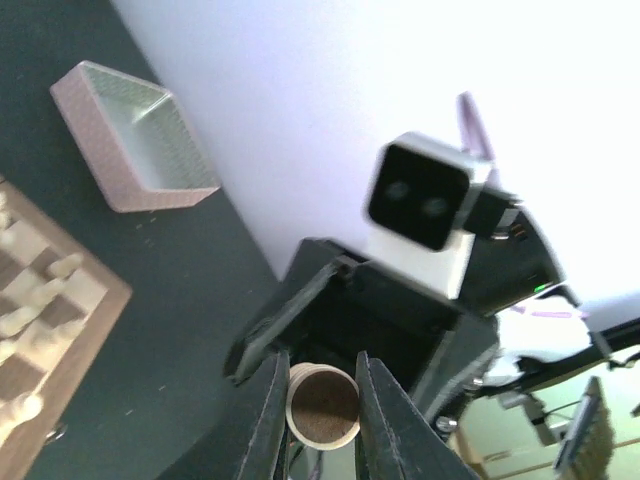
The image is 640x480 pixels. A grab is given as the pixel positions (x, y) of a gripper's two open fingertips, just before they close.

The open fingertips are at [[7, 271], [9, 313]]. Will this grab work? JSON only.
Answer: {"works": false, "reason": "misses"}

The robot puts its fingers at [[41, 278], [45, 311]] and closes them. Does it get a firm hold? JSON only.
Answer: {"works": true}

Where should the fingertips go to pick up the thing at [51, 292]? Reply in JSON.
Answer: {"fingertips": [[14, 269], [73, 316]]}

